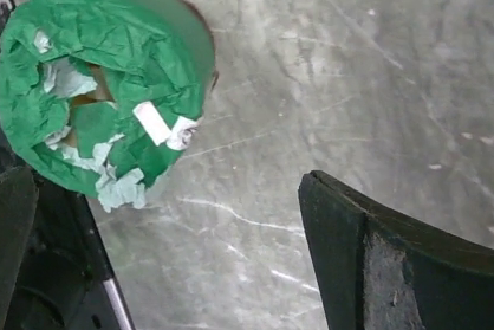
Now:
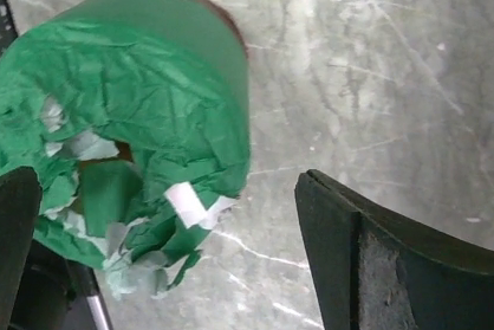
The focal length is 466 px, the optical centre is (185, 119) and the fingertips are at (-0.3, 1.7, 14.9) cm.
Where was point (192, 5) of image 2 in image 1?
out of view
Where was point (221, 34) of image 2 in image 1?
[184, 15]
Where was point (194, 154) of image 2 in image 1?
[152, 78]
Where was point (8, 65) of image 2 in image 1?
[12, 19]
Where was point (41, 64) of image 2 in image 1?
[34, 13]
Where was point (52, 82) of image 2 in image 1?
[42, 22]
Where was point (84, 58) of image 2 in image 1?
[65, 10]
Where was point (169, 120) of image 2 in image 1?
[128, 48]
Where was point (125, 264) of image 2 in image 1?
[112, 181]
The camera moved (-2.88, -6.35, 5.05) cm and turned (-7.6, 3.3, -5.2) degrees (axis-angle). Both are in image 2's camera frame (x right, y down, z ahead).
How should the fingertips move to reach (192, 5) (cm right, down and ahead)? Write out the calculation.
Match in image 1: out of view, so can't triangulate
Estimated depth ~ 23.3 cm
Right of the camera = (x - centre x) * depth / focal length = (192 - 185) * 23.3 / 466 = 0.3 cm
Down from the camera = (y - centre y) * depth / focal length = (5 - 119) * 23.3 / 466 = -5.7 cm
From the fingertips = (right, down, depth) - fingertips = (0.3, -5.7, 23.3) - (-0.3, 1.7, 14.9) = (0.6, -7.4, 8.4) cm
Between the fingers? no
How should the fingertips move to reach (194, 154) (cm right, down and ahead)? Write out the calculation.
Match in image 1: (152, 78)
Lens distortion: small
With the camera's turn undone = (152, 78) rotated by (7.6, -3.3, 5.2) degrees = (131, 10)
Parallax in y = 10 - 154 = -144 px
Pixels from centre = 10 - 119 = -109 px
Depth = (focal length * move down - pixels from centre * move ahead) / parallax = (466 * (-6.35) - (-109) * 5.05) / (-144) = (-2959.1 - (-550.45)) / (-144) = -2408.65 / (-144) = 16.7 cm
Right of the camera = (x - centre x) * depth / focal length = (194 - 185) * 16.7 / 466 = 0.3 cm
Down from the camera = (y - centre y) * depth / focal length = (154 - 119) * 16.7 / 466 = 1.3 cm
From the fingertips = (right, down, depth) - fingertips = (0.3, 1.3, 16.7) - (-0.3, 1.7, 14.9) = (0.6, -0.4, 1.8) cm
Between the fingers? maybe
